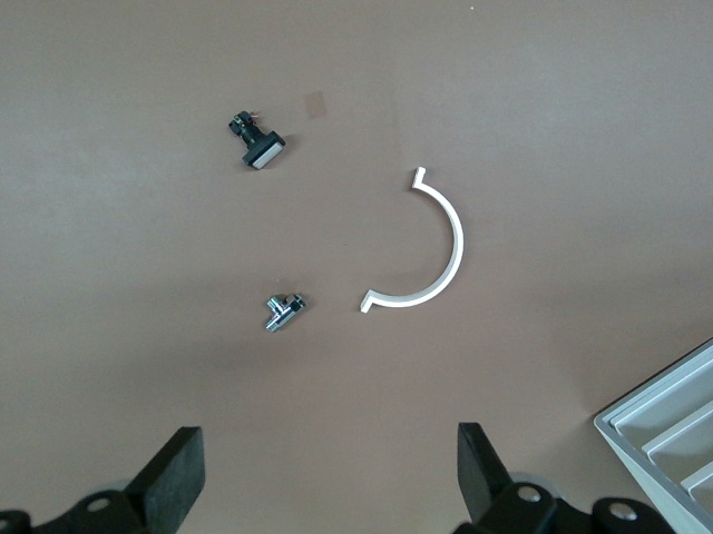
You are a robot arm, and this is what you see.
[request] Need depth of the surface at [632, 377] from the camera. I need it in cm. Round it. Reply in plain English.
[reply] The surface at [632, 377] has a depth from the camera of 59 centimetres.
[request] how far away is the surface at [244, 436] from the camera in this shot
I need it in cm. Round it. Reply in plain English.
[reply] Along the camera's viewing axis, the surface at [244, 436] is 61 centimetres out.
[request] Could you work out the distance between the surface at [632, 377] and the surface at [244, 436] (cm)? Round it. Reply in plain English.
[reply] The surface at [632, 377] and the surface at [244, 436] are 55 centimetres apart.
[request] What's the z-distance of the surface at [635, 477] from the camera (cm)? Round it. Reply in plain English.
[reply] The surface at [635, 477] appears at a camera distance of 56 centimetres.
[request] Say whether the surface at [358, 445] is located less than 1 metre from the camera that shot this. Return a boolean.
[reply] True
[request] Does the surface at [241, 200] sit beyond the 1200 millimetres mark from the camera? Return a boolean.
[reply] False
